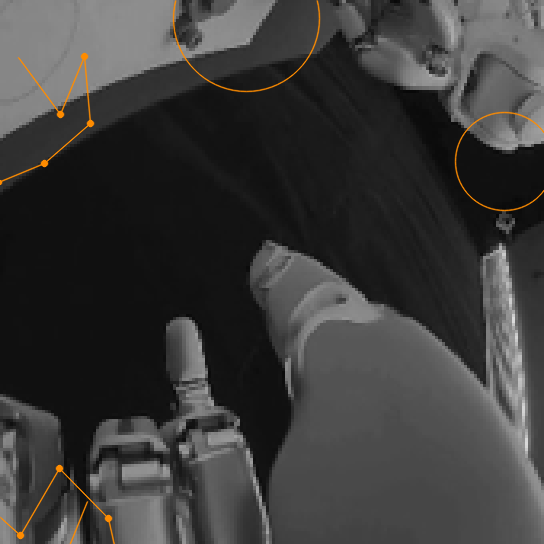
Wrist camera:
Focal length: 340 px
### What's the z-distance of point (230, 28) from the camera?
35.6 cm.

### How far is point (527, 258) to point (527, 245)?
15.3 cm.

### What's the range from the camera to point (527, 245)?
246.3 cm.

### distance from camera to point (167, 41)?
28.2 cm.

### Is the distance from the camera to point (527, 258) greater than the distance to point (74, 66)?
Yes.

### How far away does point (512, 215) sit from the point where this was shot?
266.0 cm.

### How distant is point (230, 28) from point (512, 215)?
319.6 cm.

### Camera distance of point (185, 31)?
26.9 cm.

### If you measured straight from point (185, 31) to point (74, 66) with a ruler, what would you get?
10.0 cm.

